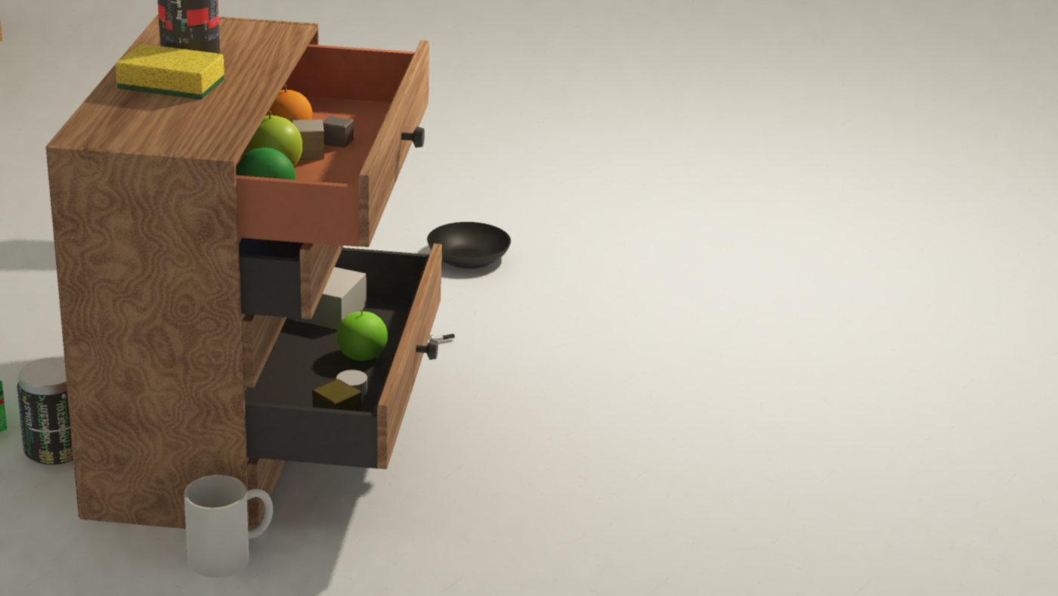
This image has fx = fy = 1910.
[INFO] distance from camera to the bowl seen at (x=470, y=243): 3.18m
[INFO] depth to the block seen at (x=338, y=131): 2.48m
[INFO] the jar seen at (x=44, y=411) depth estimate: 2.51m
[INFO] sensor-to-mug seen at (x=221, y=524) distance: 2.31m
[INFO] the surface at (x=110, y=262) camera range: 2.27m
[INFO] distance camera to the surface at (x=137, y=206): 2.23m
